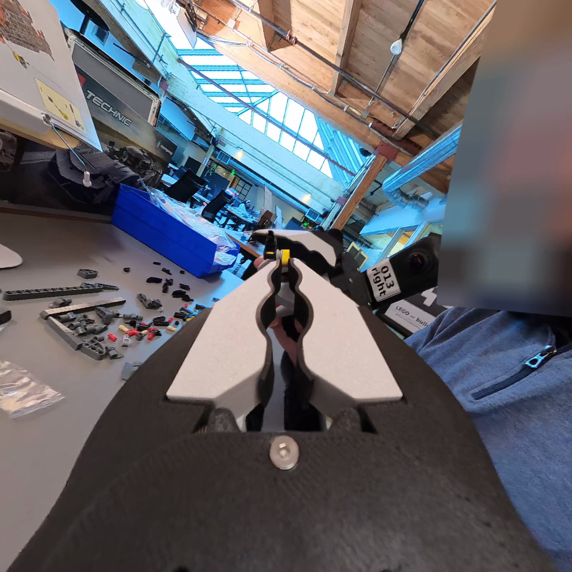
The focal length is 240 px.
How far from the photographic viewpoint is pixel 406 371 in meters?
0.07

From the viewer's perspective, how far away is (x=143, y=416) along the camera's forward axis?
5.9 centimetres

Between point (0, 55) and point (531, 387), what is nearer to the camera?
point (531, 387)

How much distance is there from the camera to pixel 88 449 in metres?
0.05

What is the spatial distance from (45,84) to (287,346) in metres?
0.43

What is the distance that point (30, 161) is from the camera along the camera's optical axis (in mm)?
415

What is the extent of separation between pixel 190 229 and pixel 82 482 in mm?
588

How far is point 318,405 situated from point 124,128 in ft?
2.34

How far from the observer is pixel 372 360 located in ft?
0.24

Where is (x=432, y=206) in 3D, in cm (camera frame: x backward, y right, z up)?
(-429.7, 262.7, 141.6)

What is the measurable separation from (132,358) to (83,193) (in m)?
0.48

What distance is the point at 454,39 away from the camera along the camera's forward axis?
7.872 feet

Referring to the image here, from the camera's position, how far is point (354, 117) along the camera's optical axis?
381.8 centimetres

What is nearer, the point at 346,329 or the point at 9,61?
the point at 346,329

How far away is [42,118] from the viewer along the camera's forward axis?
260mm

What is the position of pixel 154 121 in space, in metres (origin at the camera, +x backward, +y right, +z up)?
(-0.843, -0.461, 0.579)

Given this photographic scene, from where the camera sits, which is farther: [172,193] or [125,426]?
[172,193]

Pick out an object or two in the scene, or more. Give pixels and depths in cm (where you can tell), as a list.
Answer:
- clear bag (21, 393)
- grey table (62, 241): 40.6 cm
- blue bin (167, 229): 58.6 cm
